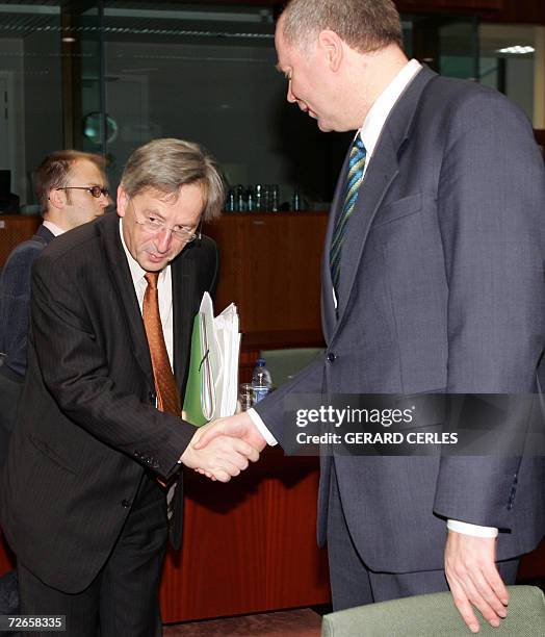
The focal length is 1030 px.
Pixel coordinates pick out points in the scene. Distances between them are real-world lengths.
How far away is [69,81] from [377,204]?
6639 millimetres

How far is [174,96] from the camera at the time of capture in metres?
10.0

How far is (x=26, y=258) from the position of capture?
3818 millimetres

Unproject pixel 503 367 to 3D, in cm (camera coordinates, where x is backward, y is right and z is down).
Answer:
(-162, 36, 8)

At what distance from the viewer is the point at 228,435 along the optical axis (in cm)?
249

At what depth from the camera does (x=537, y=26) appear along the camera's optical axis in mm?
9375

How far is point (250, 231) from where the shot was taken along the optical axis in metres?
7.75

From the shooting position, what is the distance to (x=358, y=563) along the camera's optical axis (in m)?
2.02

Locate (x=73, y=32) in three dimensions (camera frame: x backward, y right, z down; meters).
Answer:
(-7.94, -1.53, -2.19)

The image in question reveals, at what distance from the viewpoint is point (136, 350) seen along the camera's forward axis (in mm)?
2471

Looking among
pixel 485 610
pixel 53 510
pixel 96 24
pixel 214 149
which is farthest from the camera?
pixel 214 149

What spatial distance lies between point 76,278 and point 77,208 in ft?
6.36

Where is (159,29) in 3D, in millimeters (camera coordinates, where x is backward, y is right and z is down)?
(-8625, -942, -2409)

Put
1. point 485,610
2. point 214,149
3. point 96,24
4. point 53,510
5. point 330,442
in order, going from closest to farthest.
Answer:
point 485,610 → point 330,442 → point 53,510 → point 96,24 → point 214,149

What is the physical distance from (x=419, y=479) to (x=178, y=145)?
1062 mm

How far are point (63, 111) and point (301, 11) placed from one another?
6366 mm

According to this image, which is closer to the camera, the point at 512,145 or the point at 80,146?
the point at 512,145

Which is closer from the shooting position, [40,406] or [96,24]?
[40,406]

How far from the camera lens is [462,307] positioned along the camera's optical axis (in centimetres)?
166

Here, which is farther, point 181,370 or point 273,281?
point 273,281

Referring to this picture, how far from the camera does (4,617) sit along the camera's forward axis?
304cm

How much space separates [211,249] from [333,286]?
0.90m

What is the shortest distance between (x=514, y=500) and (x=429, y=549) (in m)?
0.20
